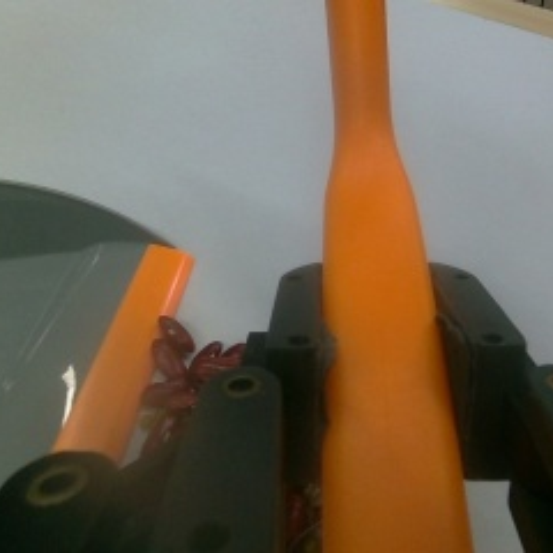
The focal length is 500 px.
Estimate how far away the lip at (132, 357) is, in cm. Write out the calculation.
Real span ~ 1.9 cm
Edge pixels: (102, 344), (153, 367)
Apparent span = sqrt((153 - 102)**2 + (367 - 344)**2) = 56 px
Distance from the camera = focal length * real span / apparent span = 500 * 1.9 / 56 = 17.0 cm
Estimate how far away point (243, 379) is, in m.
0.073
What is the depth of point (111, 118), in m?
0.245
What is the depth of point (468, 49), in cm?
30.5
